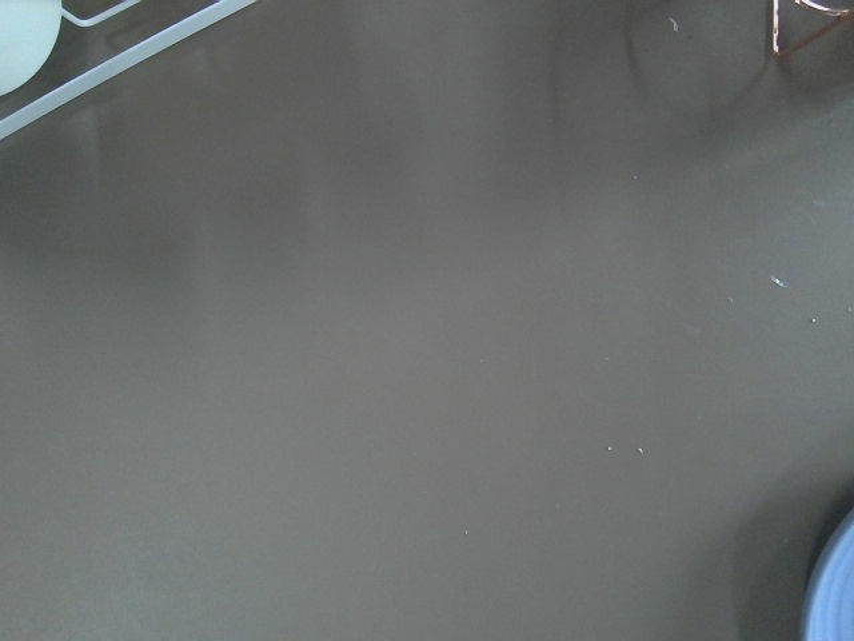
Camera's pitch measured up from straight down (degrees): 3°
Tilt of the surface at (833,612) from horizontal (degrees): 13°
